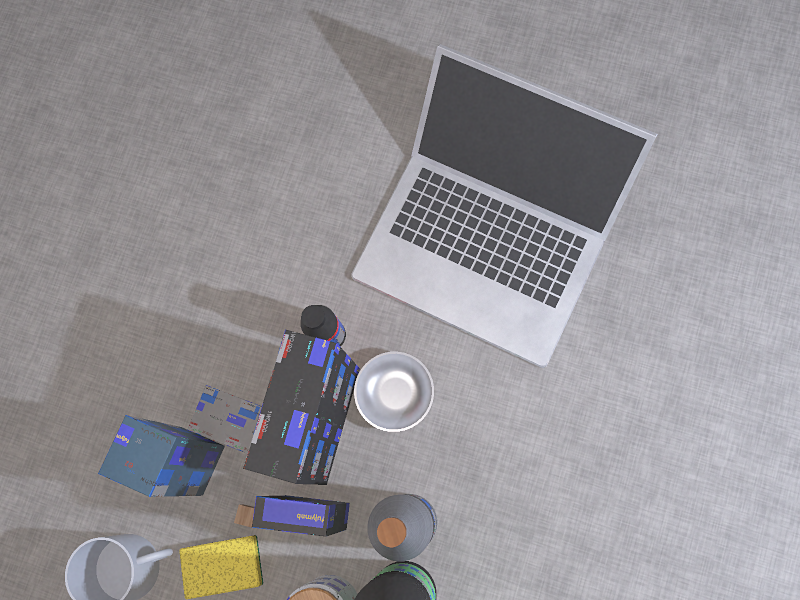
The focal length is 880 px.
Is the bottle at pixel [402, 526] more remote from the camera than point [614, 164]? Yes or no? no
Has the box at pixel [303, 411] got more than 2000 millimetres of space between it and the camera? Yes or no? no
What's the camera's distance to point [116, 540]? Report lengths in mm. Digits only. 1150
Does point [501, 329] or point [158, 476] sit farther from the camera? point [501, 329]
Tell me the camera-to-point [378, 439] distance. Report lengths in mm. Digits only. 1243
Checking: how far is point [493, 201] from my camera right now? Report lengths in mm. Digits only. 1290
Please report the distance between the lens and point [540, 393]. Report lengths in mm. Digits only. 1240
